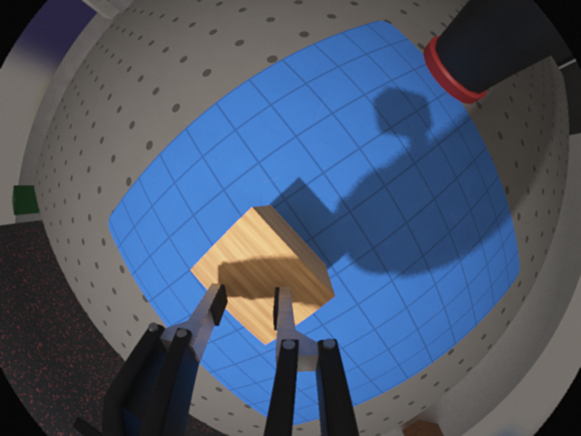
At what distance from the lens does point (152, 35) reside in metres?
0.16

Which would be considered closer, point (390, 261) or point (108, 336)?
point (390, 261)

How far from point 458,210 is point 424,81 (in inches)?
5.51

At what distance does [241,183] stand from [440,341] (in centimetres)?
28.9

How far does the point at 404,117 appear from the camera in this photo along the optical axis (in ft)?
0.50

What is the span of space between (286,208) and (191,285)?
0.12 meters

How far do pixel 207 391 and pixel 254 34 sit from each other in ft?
1.51

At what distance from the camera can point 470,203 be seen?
0.15 meters

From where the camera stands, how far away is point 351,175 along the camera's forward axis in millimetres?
162

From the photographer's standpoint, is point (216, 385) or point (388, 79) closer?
point (388, 79)

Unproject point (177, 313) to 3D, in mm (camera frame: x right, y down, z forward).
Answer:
(-127, 108, 186)

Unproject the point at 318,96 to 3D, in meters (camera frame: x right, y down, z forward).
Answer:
(0.025, -0.108, 0.158)

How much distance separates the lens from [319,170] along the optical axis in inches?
6.44

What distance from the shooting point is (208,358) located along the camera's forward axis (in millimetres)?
189

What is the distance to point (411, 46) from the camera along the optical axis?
0.469 ft

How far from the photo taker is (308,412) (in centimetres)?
18.8

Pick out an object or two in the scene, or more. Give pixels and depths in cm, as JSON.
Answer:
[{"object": "block", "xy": [264, 269], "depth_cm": 11.0}]
